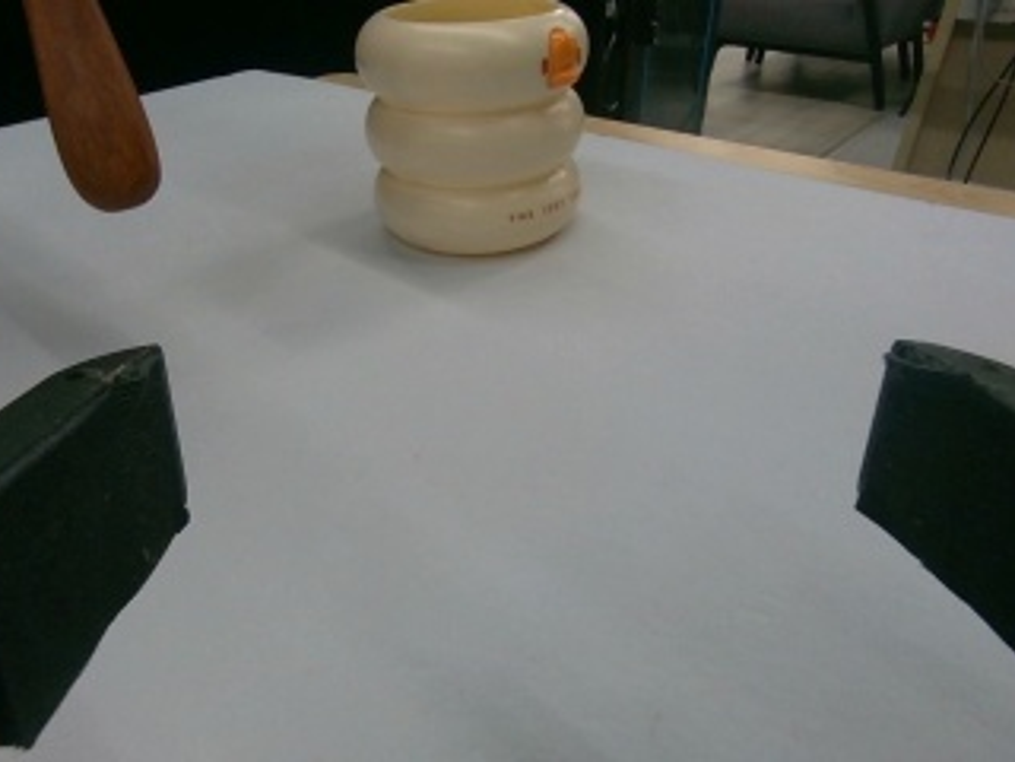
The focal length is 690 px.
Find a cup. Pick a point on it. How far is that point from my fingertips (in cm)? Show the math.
Where the fingertips would meet: at (526, 420), depth ≈ 11.2 cm
Cup: at (471, 65), depth ≈ 27.2 cm
Ahead = object depth - fingertip depth = 27.2 - 11.2 = 16.0 cm
Right of the fingertips ≈ -0.9 cm
Down from the fingertips ≈ -13.1 cm
Total distance = √(ahead² + right² + down²) = √(16.0² + (-0.9)² + (-13.1)²) = 20.7 cm
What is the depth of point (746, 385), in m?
0.238
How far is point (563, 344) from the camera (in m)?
0.264
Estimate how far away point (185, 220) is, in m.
0.379
